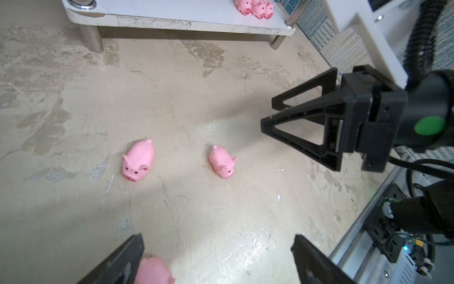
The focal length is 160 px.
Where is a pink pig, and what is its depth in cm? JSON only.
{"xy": [137, 162], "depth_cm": 18.9}
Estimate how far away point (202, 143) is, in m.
0.26
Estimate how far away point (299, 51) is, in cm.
55.1
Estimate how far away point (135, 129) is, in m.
0.23
